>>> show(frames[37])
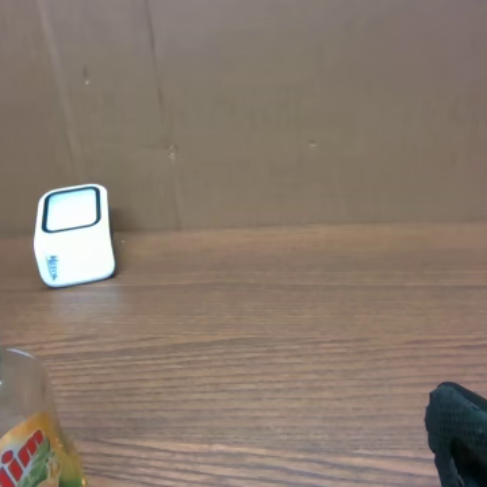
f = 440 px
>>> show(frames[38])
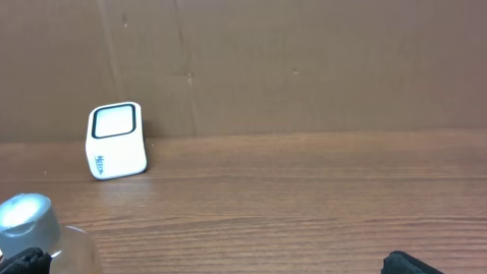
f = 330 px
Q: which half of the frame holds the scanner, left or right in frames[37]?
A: left
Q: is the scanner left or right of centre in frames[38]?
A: left
